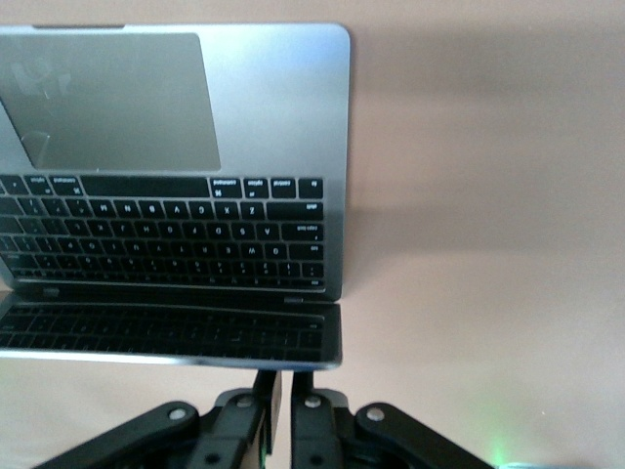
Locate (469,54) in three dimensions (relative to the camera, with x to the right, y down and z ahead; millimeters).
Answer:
(88, -104, 214)

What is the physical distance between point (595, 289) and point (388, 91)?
24.3 cm

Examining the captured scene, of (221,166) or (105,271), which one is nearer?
(221,166)

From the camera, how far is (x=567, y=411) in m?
0.41

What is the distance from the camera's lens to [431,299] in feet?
1.07

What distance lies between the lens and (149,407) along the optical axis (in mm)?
457

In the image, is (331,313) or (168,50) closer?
(168,50)

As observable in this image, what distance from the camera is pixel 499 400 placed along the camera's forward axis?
1.334 ft

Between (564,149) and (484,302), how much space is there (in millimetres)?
140

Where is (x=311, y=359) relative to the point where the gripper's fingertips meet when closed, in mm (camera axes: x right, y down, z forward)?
(9, 10, 51)

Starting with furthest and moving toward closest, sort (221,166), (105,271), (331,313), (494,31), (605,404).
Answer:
1. (605,404)
2. (105,271)
3. (331,313)
4. (221,166)
5. (494,31)

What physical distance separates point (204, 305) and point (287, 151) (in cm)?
15.6

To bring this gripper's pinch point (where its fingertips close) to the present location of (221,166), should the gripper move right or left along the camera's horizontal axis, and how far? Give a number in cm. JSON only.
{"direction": "left", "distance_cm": 5.3}

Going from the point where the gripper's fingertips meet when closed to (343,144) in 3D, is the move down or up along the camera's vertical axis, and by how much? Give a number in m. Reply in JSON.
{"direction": "up", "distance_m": 0.119}

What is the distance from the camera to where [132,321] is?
251 millimetres

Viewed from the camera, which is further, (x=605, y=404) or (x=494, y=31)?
(x=605, y=404)

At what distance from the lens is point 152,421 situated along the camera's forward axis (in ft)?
0.35

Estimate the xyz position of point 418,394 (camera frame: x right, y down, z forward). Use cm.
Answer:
(11.3, 17.2, 40.9)

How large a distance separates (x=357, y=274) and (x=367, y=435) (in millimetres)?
213

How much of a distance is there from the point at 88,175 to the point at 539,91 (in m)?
0.30

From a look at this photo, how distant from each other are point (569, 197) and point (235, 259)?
250mm

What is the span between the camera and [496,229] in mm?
281

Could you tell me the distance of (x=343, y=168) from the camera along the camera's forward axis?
0.25m

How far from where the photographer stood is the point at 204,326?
0.24 meters

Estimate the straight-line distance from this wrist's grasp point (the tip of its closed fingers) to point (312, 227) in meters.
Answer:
0.14

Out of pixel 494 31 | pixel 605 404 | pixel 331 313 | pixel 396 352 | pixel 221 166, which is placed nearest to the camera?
pixel 494 31

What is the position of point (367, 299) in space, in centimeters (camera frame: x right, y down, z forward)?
(4.6, 5.5, 33.0)
